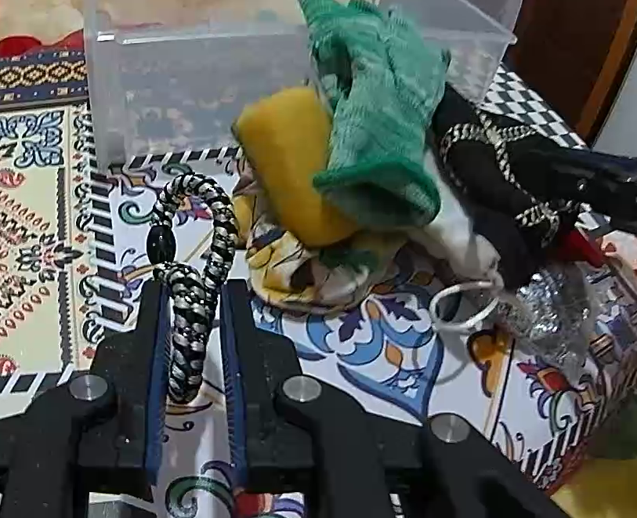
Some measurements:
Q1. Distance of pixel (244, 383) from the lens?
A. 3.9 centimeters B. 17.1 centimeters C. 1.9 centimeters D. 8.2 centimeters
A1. D. 8.2 centimeters

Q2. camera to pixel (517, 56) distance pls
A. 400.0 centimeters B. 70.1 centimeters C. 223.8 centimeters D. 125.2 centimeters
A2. C. 223.8 centimeters

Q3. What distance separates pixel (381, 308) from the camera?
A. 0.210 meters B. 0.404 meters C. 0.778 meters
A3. A. 0.210 meters

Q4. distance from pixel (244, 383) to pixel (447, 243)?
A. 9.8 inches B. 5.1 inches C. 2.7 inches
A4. B. 5.1 inches

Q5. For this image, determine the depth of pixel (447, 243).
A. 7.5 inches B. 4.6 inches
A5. A. 7.5 inches

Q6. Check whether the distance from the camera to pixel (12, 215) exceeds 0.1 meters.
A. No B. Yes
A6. B. Yes

